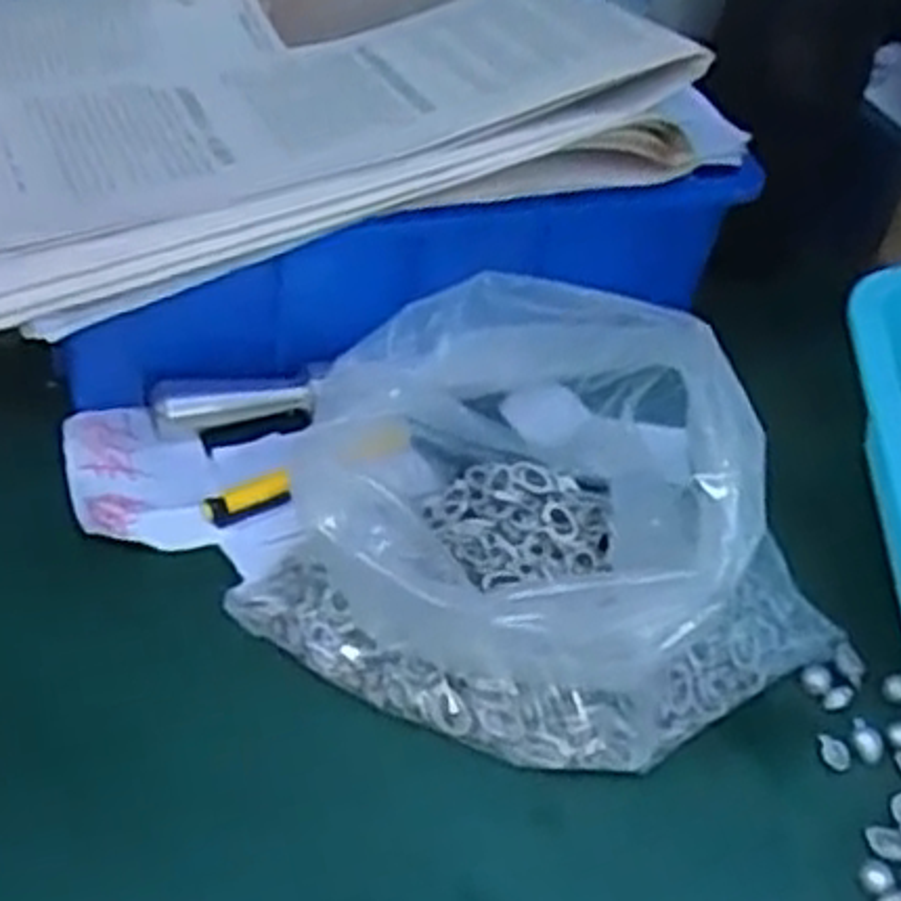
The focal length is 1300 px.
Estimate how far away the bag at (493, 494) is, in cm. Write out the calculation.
Endpoints: (223, 607), (819, 611)
Real span ≈ 19.6 cm
Apparent span = √((819 − 223)² + (611 − 607)²) = 596 px
Depth = focal length × real span / apparent span = 1300 × 19.6 / 596 = 42.8 cm
